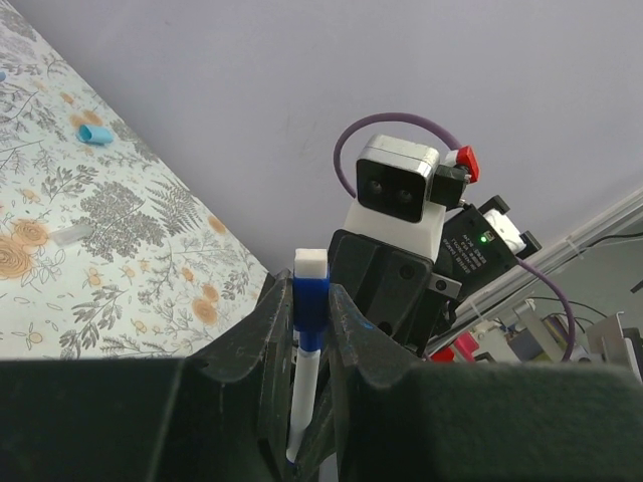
How far off is the point at 627,84 from whoever took this picture? 627 mm
Let me check the distance from the point at 521,141 to the point at 206,116. 539 mm
Which one is more distant from the lens: the point at 424,63 or the point at 193,462? the point at 424,63
For this image, determine the depth of the point at 92,337. 332 mm
camera to the point at 206,116 distance pls 671 mm
How much distance separates the camera from the point at 88,93? 600 mm
So how far away from us is the point at 521,141 in this picture? 665 mm
